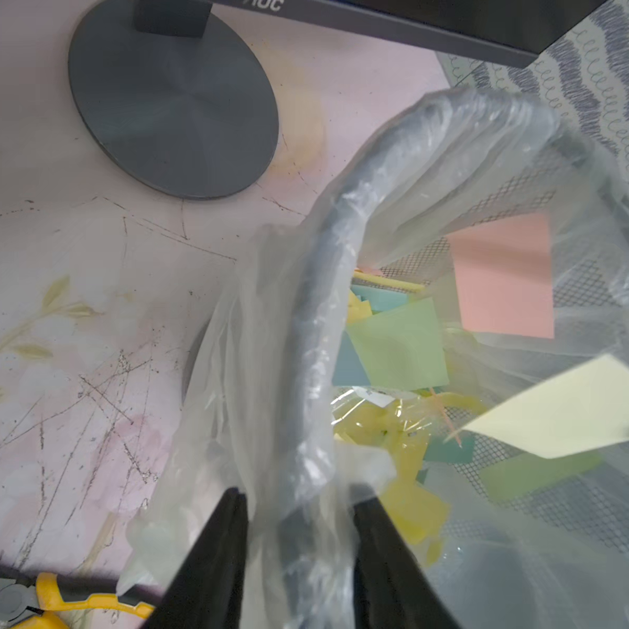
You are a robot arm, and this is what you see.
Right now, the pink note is 17.1 cm from the gripper tips.
